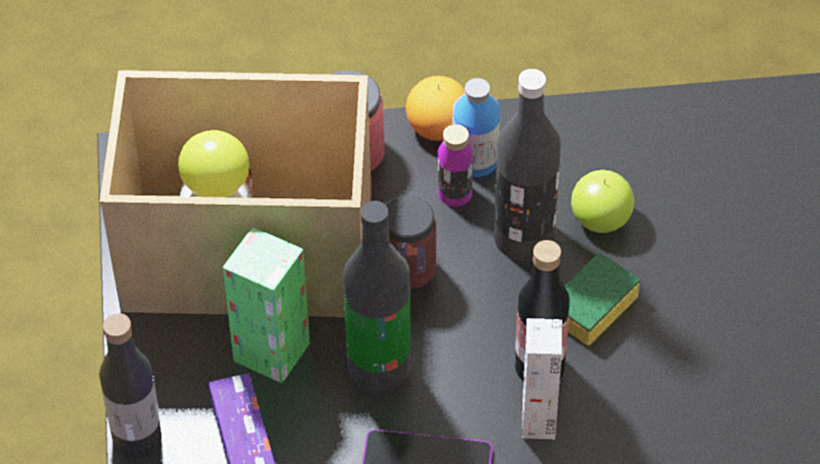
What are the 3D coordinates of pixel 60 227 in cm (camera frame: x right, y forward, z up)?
(-56.8, 388.0, 0.7)

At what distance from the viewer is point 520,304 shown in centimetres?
276.0

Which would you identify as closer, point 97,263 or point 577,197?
point 577,197

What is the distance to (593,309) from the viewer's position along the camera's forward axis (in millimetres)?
2883

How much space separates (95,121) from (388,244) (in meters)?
1.444

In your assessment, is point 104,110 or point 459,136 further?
point 104,110

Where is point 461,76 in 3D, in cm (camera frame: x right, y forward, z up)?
(8.8, 407.1, 26.5)

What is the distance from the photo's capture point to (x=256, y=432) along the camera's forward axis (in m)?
2.776

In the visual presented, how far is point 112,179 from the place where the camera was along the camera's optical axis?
279.0cm

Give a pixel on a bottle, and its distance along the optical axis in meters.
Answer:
(454, 167), 2.965 meters

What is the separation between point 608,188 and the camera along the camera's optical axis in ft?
9.683

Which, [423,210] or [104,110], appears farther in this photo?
[104,110]

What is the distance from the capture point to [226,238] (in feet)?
9.201

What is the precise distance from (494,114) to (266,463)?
1.793 feet

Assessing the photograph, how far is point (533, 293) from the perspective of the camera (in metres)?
2.735

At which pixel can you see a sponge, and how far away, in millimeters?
(599, 297), 2894 millimeters

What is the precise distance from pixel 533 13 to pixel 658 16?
21.9 cm

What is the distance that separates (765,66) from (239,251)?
1.587 metres

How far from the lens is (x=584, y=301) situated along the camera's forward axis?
9.485 feet
